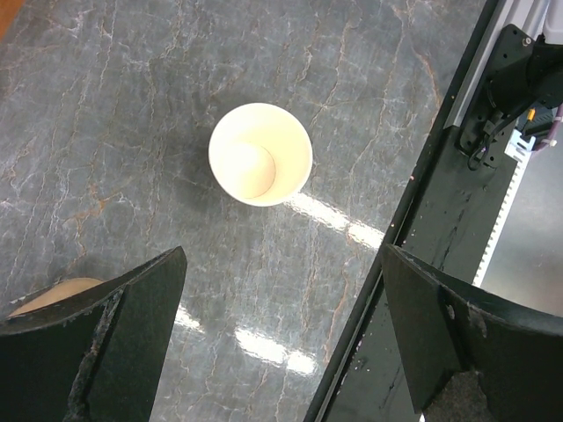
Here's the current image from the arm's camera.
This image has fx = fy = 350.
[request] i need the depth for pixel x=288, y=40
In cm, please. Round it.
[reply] 40 cm
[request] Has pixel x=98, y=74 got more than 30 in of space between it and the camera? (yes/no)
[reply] no
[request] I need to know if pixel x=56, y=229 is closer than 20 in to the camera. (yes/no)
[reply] yes
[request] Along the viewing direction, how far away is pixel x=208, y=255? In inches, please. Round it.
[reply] 14 in
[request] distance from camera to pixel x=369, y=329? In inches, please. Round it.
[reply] 16 in
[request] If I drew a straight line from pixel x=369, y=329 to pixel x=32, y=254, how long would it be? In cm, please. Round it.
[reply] 37 cm
